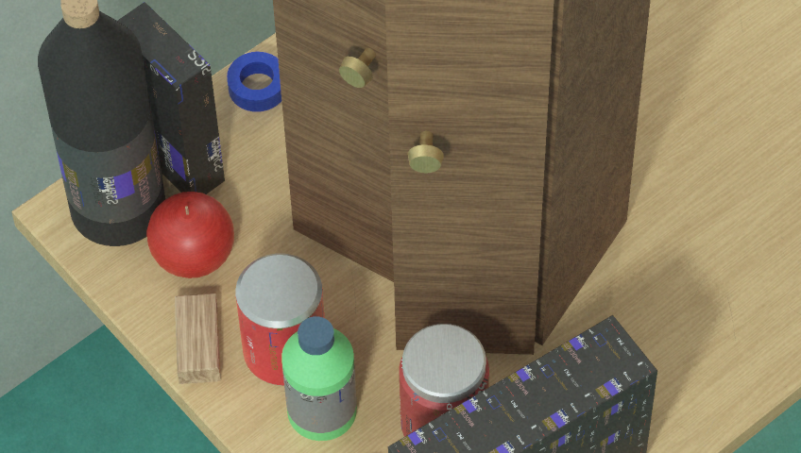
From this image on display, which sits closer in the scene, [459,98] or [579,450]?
[459,98]

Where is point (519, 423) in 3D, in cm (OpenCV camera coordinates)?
(9.5, 15.8, 218.5)

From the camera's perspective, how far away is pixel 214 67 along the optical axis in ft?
10.496

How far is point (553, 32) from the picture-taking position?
79.12 inches

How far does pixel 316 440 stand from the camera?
7.726ft

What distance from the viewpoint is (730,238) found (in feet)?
8.067

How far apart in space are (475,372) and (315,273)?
16.9 centimetres

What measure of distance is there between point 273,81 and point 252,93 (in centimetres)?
2.3

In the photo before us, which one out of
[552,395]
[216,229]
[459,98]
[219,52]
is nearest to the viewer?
[459,98]

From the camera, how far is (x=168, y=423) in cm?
336.6

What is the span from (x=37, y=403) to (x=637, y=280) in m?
1.169

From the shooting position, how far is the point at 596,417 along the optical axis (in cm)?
220.9

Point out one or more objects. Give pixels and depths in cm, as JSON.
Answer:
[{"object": "bottle", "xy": [319, 380], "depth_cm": 227.1}]

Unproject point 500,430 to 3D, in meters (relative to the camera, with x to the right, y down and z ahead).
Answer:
(0.080, 0.164, 2.182)

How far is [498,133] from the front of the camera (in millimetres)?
2101

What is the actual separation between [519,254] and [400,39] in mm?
314

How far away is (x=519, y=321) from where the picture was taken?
2346mm

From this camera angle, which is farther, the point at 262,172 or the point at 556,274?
the point at 262,172
